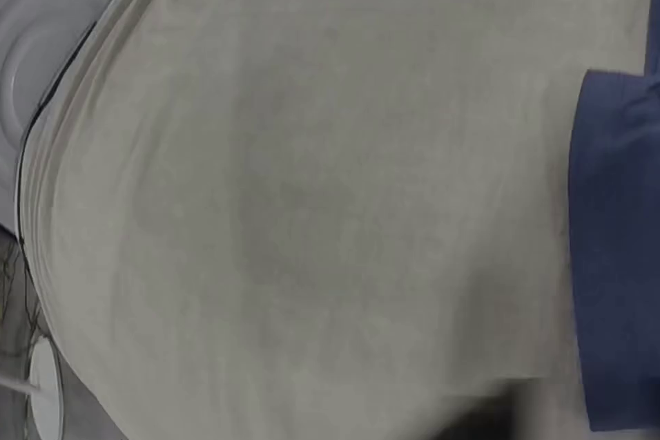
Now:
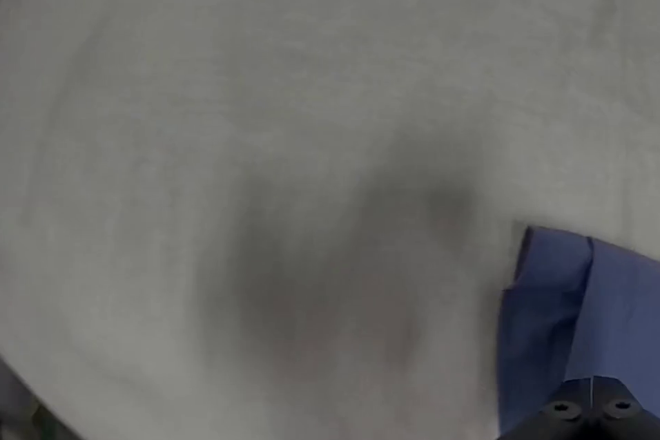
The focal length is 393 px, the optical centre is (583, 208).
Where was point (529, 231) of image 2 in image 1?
moved
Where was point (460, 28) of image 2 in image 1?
[481, 104]
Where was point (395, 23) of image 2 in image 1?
[406, 112]
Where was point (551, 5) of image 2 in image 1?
[602, 44]
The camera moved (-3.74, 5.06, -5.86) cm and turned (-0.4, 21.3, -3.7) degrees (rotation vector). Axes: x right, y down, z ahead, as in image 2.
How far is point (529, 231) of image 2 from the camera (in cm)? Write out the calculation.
In image 1: it moved, so can't triangulate
Depth by eye ~ 17.9 cm
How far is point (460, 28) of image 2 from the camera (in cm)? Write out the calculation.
In image 1: (481, 104)
Lens distortion: too large to triangulate
Depth by eye ~ 21.6 cm
